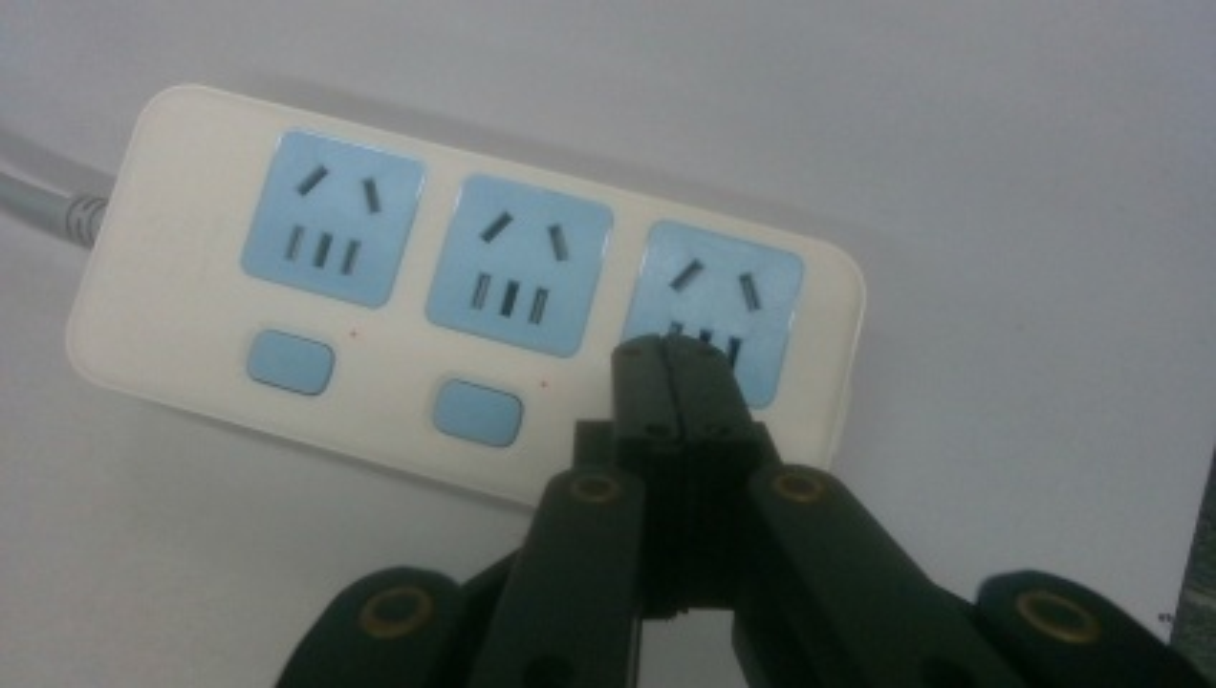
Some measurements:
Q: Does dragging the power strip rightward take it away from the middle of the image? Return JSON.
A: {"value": "no"}
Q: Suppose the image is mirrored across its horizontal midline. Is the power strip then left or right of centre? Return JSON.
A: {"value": "left"}
